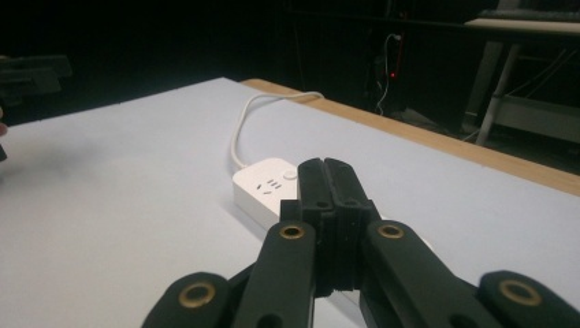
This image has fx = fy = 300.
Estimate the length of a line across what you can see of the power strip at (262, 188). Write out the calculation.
Real size ≈ 7.3 cm
Endpoints: (243, 210), (287, 163)
Size in the image = √((287 − 243)² + (210 − 163)²) = 64 px
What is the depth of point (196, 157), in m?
0.415
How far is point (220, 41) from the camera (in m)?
1.140
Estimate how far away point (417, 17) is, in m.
1.972
